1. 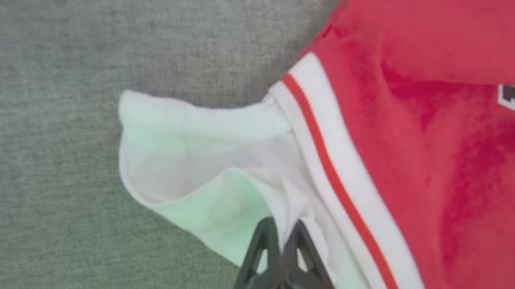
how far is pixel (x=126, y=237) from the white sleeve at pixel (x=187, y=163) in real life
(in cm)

Approx. 3.1 cm

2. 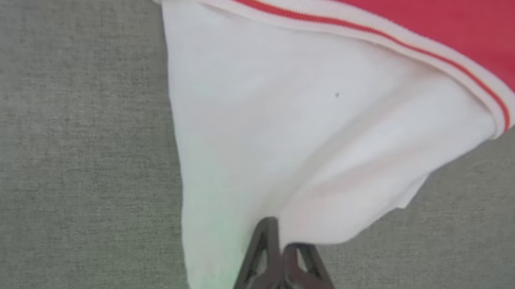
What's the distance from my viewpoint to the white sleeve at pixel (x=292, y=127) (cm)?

Approx. 13.8 cm

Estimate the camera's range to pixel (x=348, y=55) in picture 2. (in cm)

Approx. 14.4 cm

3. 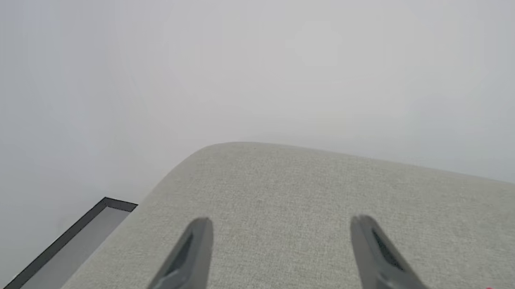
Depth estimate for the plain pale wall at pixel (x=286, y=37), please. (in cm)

Approx. 53.8 cm

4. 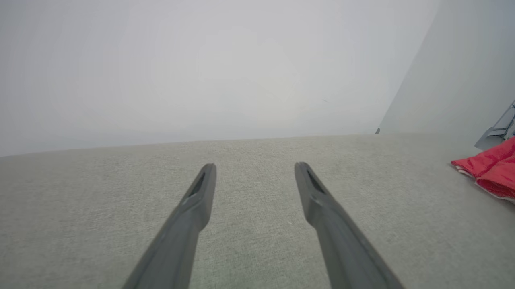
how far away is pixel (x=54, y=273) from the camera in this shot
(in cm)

Approx. 13.9 cm

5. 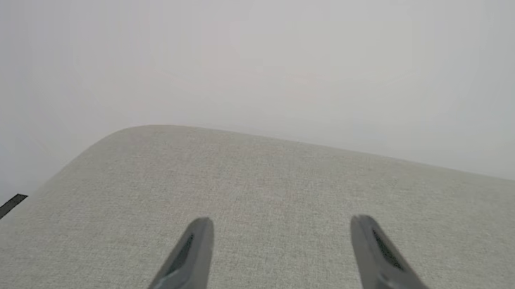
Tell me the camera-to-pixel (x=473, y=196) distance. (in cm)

Approx. 34.5 cm

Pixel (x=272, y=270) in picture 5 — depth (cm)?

Approx. 24.8 cm

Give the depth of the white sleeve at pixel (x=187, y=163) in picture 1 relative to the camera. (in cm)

Approx. 10.8 cm

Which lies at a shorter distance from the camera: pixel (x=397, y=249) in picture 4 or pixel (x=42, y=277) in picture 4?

Pixel (x=42, y=277) in picture 4

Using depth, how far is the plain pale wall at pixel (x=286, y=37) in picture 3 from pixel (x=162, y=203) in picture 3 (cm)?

Approx. 32.5 cm

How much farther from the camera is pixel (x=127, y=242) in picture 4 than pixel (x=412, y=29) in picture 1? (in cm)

5.0 cm

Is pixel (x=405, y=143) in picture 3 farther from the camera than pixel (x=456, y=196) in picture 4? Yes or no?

Yes

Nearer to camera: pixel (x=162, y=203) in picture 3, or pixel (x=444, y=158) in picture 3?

Pixel (x=162, y=203) in picture 3

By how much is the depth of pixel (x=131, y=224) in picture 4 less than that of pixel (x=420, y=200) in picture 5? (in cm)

15.6 cm

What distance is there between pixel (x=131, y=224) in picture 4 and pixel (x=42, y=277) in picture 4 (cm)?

Approx. 7.0 cm

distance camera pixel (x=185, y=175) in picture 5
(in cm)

Approx. 35.5 cm

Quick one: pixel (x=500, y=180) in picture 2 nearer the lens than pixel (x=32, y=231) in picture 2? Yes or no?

No

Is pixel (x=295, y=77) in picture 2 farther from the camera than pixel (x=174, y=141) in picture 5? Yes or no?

No

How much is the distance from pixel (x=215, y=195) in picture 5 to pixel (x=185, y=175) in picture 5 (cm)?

Approx. 4.5 cm

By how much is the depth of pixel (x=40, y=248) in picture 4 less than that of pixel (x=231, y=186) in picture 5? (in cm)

18.8 cm

